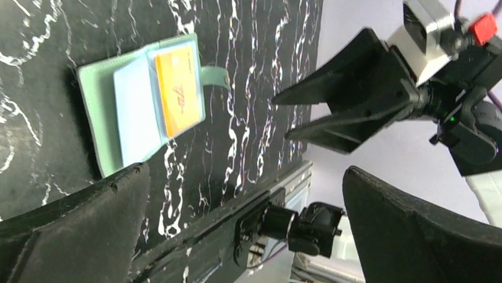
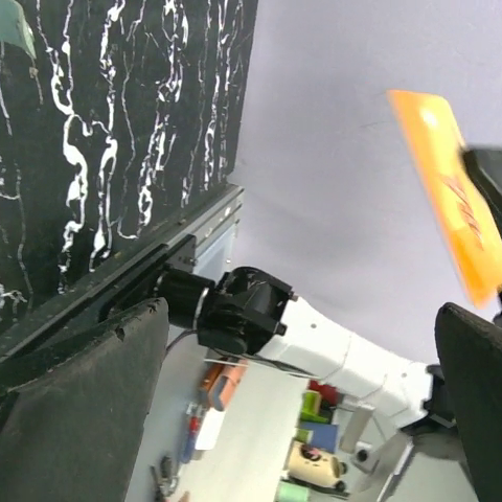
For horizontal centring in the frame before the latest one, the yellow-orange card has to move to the right.
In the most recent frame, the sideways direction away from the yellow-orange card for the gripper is left.
